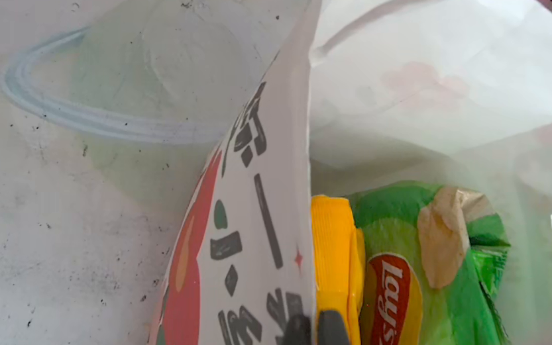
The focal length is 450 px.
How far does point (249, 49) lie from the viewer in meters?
0.411

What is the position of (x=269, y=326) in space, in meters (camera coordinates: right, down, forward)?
(-0.001, 0.032, 0.110)

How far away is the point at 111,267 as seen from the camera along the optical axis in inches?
13.31

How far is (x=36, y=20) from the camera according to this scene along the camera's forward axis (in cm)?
35.3

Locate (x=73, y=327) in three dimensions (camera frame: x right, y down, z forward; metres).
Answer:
(-0.129, 0.089, 0.324)

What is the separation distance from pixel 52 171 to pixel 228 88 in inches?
5.76

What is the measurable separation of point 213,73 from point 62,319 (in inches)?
7.85

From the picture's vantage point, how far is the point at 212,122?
384 mm

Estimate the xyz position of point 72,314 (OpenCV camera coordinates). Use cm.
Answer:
(-13.0, 8.2, 32.5)

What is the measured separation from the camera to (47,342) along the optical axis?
31.9 cm

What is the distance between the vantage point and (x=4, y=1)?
0.348 meters

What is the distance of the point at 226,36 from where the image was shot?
1.329ft

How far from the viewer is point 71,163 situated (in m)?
0.342

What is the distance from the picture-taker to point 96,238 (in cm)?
33.8
